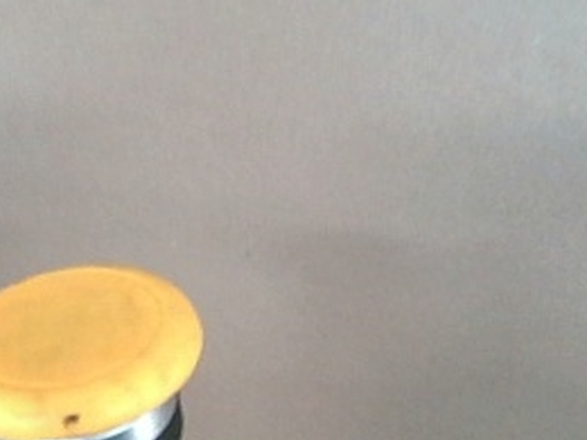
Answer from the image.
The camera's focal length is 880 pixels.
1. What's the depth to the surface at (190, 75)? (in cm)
25.1 centimetres or so.
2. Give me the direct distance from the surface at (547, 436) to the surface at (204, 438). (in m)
My estimate is 0.105 metres.
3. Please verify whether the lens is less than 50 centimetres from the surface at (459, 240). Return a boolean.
true
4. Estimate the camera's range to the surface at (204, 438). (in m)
That's 0.269 metres.
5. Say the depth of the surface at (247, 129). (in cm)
Depth: 25.5 centimetres.
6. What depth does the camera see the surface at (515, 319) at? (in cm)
About 27.0 centimetres.
